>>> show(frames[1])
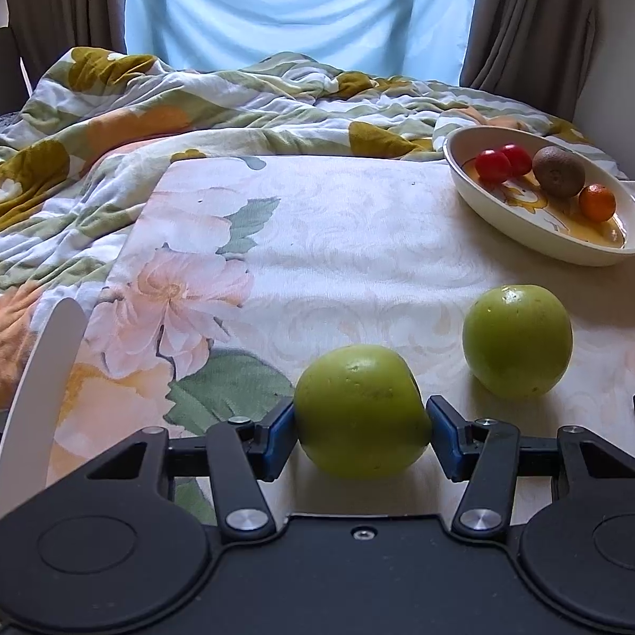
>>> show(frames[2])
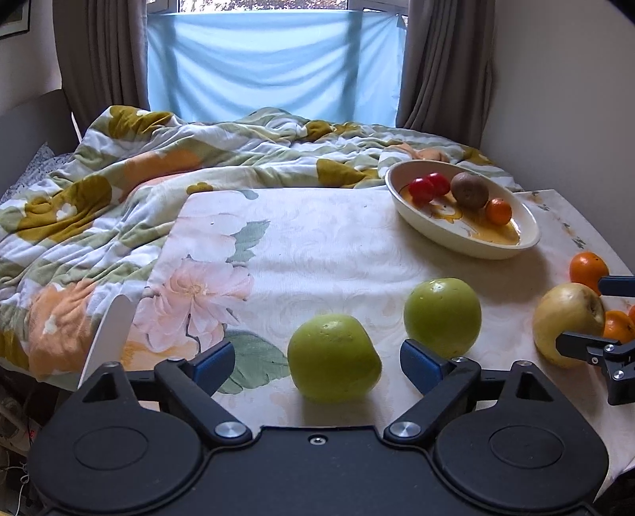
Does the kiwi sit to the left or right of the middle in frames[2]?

Right.

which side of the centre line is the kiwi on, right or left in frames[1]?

Right.

